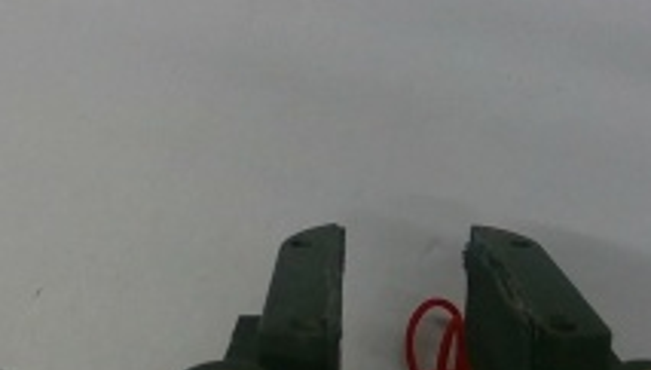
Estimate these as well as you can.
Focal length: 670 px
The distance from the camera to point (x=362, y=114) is 13.6cm.
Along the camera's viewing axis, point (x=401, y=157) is 13.3cm out.
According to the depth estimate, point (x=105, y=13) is 15.0cm from the camera.
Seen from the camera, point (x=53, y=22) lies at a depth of 15.1cm.
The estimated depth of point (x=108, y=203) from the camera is 13.7cm.
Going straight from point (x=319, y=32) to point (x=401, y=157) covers 3.3cm.
